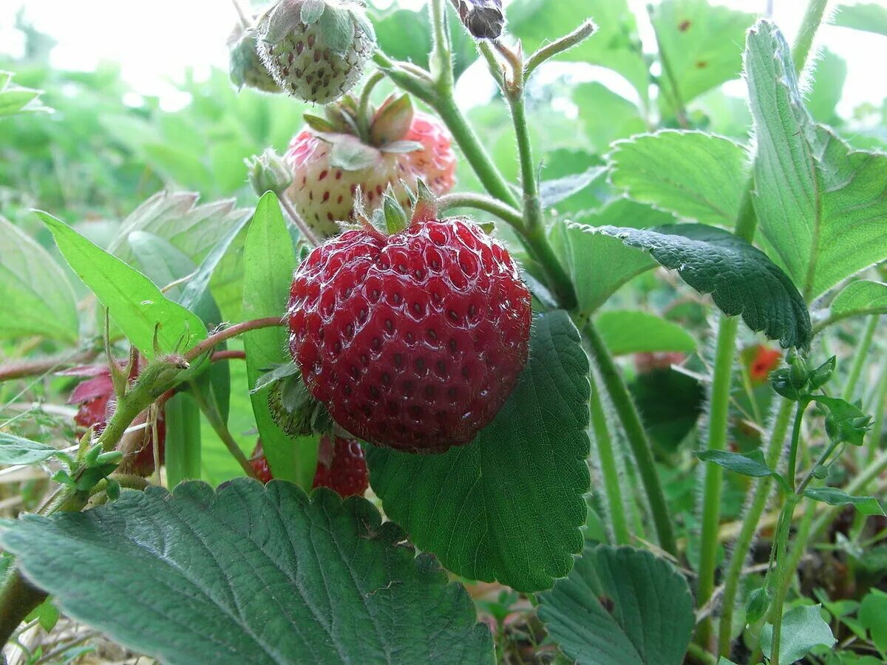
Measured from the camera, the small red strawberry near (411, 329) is 0.140 meters away.
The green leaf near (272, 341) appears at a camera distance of 0.156 meters.
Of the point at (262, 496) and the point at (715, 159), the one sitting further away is the point at (715, 159).
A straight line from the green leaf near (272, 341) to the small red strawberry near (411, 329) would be 0.025 meters long.
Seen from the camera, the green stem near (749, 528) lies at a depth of 0.169 meters.
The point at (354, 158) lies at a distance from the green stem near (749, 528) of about 0.081 meters.
